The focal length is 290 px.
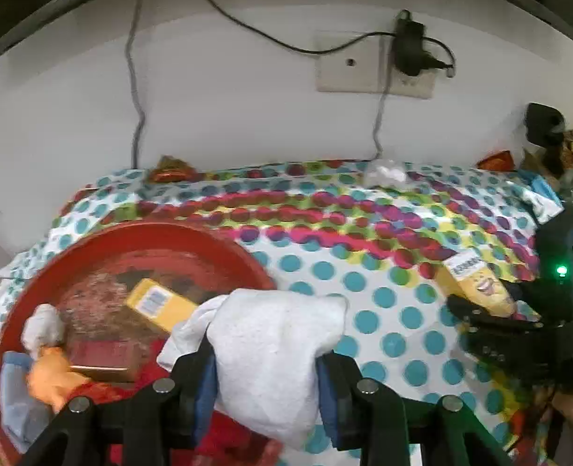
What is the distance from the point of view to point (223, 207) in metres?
0.370

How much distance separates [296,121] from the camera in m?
0.392

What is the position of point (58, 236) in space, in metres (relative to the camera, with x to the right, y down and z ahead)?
(-0.334, -0.001, 0.327)

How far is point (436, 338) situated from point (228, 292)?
0.208 metres

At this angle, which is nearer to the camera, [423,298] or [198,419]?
[198,419]

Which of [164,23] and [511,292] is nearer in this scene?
[511,292]

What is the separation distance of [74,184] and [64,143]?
0.089 m

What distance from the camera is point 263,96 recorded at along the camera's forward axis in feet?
1.188

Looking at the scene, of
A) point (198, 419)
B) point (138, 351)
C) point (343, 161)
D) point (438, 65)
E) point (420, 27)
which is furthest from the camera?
point (343, 161)

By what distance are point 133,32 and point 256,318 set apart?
15.35 inches

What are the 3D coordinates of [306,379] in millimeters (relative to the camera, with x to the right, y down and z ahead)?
(7, 48, 87)

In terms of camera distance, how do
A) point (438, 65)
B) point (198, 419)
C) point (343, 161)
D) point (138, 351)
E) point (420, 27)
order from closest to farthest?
1. point (198, 419)
2. point (138, 351)
3. point (420, 27)
4. point (438, 65)
5. point (343, 161)

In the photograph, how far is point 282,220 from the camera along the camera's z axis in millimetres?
348

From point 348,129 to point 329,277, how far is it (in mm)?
233

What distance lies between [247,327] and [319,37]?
13.89 inches

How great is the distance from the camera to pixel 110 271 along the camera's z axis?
29.7 cm

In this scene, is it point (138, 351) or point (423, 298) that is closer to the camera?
point (138, 351)

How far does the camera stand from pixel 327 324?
10.1 centimetres

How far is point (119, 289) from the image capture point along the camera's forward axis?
27.9 cm

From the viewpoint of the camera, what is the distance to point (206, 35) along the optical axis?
0.294 m

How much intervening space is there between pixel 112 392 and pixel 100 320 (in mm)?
116

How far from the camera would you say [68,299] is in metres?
0.266

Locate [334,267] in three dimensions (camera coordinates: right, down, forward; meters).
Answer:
(0.050, 0.036, 0.296)
